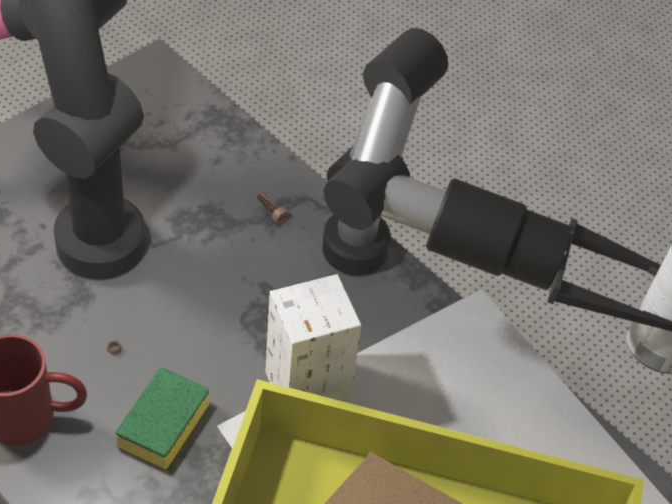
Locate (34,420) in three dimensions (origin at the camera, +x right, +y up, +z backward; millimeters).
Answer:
(-290, -162, -1321)

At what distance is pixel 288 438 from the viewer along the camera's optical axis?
1.363 m

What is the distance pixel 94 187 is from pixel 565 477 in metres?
0.548

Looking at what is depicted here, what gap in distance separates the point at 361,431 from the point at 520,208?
273 millimetres

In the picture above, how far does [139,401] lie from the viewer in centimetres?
134.8

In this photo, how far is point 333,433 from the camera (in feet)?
4.401

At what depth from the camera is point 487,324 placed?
1472 millimetres

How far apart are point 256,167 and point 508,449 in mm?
488

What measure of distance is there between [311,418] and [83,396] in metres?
0.221

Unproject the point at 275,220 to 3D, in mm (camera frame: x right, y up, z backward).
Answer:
(-68, 35, -1528)

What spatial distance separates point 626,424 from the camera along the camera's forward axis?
2.406 meters

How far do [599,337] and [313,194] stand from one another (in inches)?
43.48

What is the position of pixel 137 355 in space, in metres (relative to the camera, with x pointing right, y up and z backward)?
(-0.205, -0.107, -1.416)

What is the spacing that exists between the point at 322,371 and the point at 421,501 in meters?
0.161

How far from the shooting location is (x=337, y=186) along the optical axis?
124.0 centimetres

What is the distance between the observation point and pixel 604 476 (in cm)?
127.7

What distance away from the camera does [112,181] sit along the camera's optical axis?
139.2 cm

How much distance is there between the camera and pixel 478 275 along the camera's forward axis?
8.506 ft
